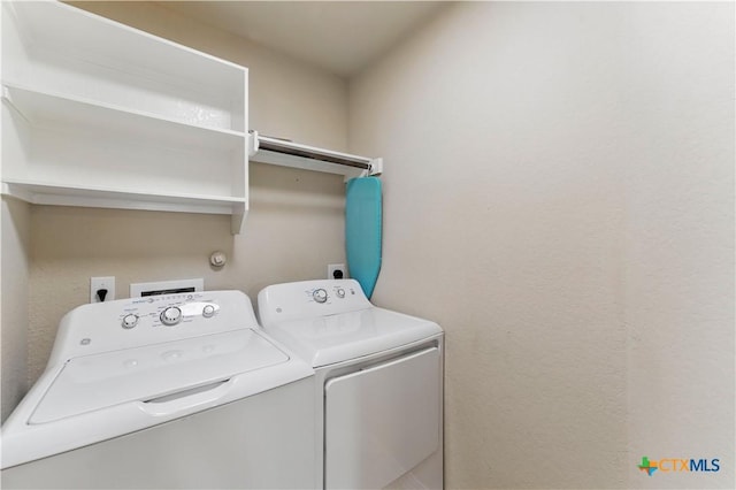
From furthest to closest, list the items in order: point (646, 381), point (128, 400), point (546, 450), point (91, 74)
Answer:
point (91, 74)
point (546, 450)
point (646, 381)
point (128, 400)

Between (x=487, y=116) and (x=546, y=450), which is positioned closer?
(x=546, y=450)

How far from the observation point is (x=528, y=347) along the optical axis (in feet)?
3.58

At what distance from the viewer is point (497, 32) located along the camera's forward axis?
1201 mm

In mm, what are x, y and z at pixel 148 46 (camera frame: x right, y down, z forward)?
(-891, -807, 1190)

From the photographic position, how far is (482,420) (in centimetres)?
124

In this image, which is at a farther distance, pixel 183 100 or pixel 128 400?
pixel 183 100

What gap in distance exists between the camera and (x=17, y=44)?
102cm

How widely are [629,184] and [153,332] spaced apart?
169 centimetres

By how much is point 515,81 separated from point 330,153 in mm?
932

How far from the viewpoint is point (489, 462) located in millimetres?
1205

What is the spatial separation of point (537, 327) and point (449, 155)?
32.4 inches

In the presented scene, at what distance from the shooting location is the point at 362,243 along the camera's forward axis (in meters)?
1.81

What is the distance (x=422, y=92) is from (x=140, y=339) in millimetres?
1666

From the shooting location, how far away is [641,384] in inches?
33.0

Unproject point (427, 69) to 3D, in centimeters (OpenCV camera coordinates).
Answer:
(30, -90, 150)

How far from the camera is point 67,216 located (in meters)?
1.21

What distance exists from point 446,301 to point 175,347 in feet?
3.68

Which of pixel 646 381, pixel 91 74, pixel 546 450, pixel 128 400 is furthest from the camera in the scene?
pixel 91 74

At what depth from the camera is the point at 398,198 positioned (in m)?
1.66

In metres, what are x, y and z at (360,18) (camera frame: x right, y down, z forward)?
(-0.04, -1.16, 1.50)

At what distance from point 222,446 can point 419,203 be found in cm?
125

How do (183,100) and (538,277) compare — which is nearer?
(538,277)
